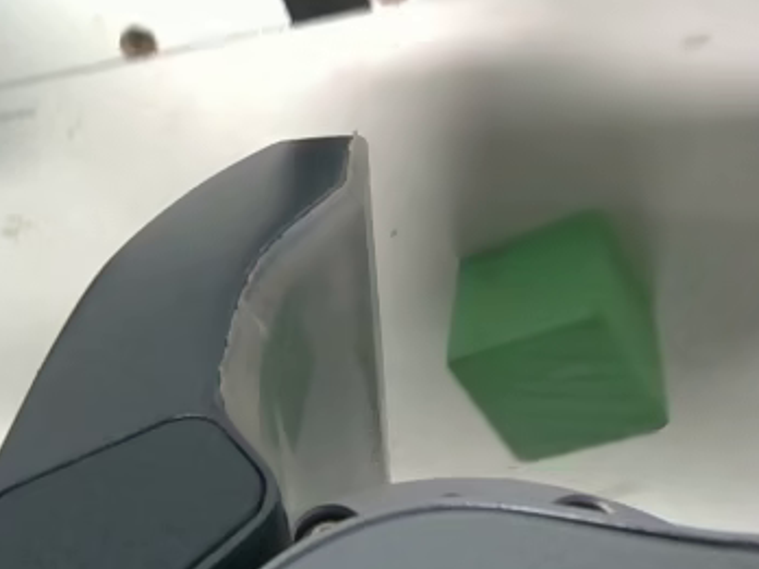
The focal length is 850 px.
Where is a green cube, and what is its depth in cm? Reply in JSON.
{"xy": [555, 347], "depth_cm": 19.1}
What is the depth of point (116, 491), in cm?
6.9
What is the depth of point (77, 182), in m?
0.240
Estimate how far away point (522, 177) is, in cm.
21.3
